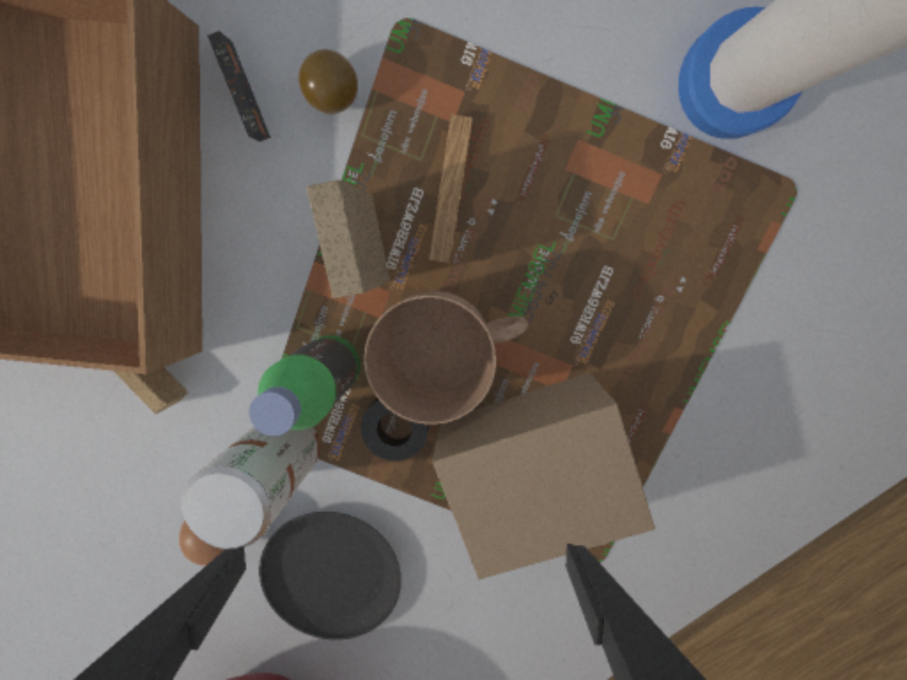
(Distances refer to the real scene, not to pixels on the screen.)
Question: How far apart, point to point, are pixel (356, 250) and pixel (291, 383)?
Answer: about 4.0in

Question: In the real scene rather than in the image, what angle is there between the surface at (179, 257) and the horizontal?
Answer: about 90 deg

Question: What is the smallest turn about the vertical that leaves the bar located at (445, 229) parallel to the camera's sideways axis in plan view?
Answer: about 81 deg

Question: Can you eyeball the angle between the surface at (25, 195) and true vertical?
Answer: about 90 deg

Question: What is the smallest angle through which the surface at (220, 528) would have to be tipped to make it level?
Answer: about 0 deg

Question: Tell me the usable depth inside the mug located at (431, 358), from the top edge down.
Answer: about 2.8in

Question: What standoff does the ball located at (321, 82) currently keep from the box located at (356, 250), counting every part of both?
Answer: about 2.5in

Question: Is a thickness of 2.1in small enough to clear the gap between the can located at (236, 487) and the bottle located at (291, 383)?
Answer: no

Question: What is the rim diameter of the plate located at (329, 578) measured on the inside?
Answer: about 5.4in

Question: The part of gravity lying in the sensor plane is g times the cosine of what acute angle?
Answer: about 78 deg

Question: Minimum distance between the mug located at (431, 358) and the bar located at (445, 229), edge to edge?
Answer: about 1.0in

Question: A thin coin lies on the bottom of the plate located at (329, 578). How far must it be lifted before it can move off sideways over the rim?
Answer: about 0.4in

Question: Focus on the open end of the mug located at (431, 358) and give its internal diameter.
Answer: about 3.8in

